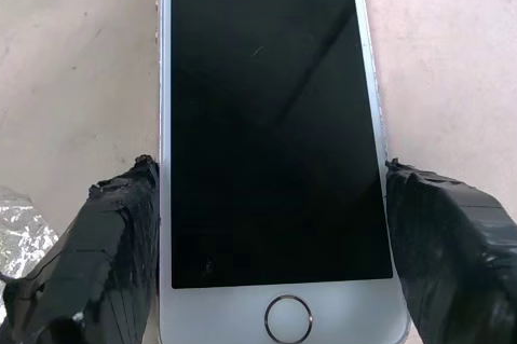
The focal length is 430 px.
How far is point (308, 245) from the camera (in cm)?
9.3
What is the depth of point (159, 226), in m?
0.094
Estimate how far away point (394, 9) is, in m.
0.127
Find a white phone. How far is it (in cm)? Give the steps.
Pixel: (271, 128)
Opposite edges: (160, 137), (383, 137)
Size in pixels = 383 - 160 = 223 px
Actual size ~ 5.3 cm
Depth = focal length * actual size / size in pixels = 430 * 5.3 / 223 = 10.2 cm
